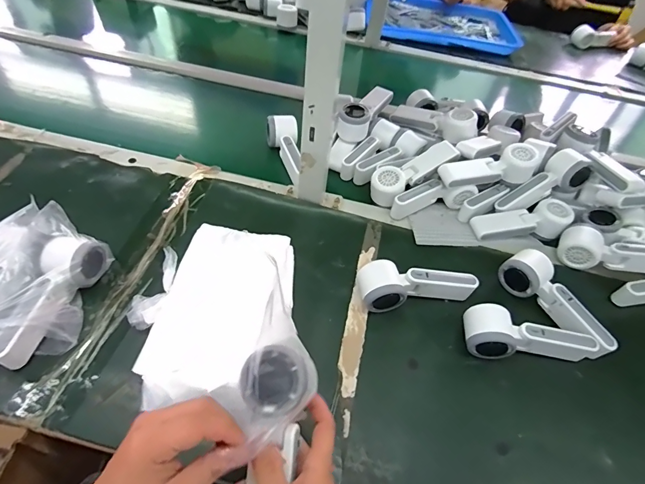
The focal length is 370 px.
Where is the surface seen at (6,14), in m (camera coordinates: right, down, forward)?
(-1.188, -0.857, 1.397)

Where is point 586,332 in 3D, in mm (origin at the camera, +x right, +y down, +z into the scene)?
(346, 118, 486)

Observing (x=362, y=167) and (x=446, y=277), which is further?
(x=362, y=167)

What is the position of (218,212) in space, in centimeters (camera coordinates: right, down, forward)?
(-16.7, -4.8, 59.7)

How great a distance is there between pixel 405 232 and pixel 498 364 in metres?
0.235

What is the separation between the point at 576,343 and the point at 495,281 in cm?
13.6

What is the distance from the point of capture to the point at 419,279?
51.0cm

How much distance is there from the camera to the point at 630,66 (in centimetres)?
119.1

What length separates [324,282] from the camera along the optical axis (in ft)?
1.774

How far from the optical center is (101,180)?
24.33 inches

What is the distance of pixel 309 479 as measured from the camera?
11.61 inches

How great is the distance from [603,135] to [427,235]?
38.7 centimetres

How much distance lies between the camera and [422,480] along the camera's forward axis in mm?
401

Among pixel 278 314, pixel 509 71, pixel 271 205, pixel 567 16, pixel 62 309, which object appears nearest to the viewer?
pixel 278 314

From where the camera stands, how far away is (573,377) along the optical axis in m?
0.495

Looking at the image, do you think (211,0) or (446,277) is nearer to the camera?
(446,277)

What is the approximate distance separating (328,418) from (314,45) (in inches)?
15.75

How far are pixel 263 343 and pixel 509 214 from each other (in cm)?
49.9

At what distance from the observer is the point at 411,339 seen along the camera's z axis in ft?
1.646

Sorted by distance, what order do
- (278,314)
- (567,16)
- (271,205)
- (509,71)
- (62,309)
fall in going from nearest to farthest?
(278,314) → (62,309) → (271,205) → (509,71) → (567,16)

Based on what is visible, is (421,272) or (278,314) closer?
(278,314)

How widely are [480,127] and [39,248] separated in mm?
820

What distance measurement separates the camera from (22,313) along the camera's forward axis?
0.421 metres
